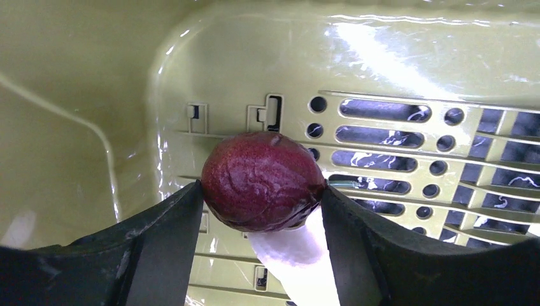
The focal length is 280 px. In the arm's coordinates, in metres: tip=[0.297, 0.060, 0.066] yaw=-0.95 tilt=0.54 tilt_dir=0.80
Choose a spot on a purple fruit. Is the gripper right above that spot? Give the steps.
Purple fruit: pixel (263, 181)
Where the gripper would land: (261, 190)
Gap right in the picture ≈ 0.003 m
Gap up in the picture ≈ 0.013 m
Picture right, in the arm's axes = (cos(yaw), sin(yaw)) = (cos(-0.95), sin(-0.95)) = (0.582, -0.813)
Picture up, in the arm's axes = (-sin(yaw), cos(yaw)) = (0.813, 0.582)
Move = gap right × picture right + gap up × picture up = 0.003 × (0.582, -0.813) + 0.013 × (0.813, 0.582) = (0.012, 0.005) m
Goal = tip + move = (0.297, 0.060) + (0.012, 0.005) = (0.309, 0.065) m
Length of the move = √(0.012² + 0.005²) = 0.013 m
Lined up (within 0.02 m)? 0.013 < 0.02, so yes
